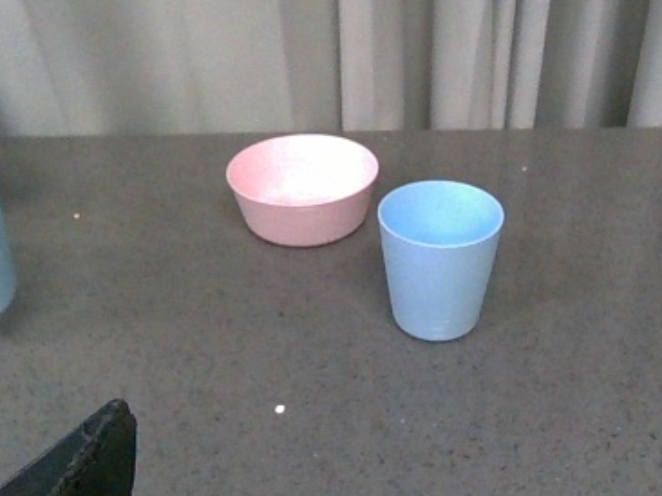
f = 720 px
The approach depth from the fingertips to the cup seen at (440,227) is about 35.3 centimetres.
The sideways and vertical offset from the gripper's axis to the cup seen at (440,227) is 3.7 centimetres right and 15.7 centimetres down.
